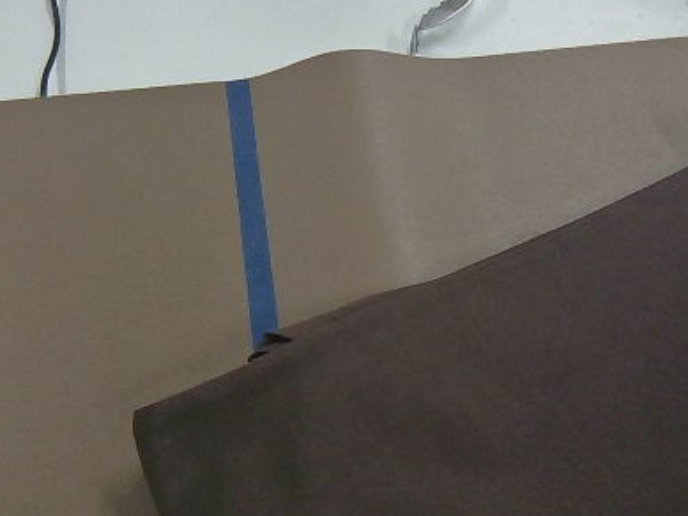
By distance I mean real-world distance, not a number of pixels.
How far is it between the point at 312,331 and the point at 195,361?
0.142 ft

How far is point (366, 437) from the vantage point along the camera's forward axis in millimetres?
267

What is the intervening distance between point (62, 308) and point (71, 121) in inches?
3.52

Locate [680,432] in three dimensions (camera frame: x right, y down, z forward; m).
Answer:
(0.115, 0.060, 0.283)

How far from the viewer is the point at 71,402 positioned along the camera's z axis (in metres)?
0.283

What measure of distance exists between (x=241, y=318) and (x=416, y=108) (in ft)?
0.401

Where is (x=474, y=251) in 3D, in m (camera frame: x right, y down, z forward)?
(0.051, -0.002, 0.319)

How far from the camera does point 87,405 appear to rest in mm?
283

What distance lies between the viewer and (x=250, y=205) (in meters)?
0.327

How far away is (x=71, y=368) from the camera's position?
0.950 ft

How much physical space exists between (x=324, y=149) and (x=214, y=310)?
8.5cm

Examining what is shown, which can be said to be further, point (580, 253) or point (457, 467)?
point (580, 253)

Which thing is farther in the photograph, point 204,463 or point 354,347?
point 354,347

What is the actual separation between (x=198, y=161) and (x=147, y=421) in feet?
0.377

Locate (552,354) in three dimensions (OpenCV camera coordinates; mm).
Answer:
(75, 35, 297)

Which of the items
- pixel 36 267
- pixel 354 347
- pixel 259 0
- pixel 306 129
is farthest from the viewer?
pixel 259 0

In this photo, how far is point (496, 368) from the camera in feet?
0.956

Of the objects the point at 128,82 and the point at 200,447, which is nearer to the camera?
the point at 200,447

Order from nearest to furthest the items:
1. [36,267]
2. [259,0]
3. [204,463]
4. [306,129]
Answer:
[204,463] → [36,267] → [306,129] → [259,0]

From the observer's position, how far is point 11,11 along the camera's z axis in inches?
20.71

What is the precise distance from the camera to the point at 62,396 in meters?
0.284

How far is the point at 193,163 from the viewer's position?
33.7 centimetres

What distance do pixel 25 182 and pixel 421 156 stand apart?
161mm
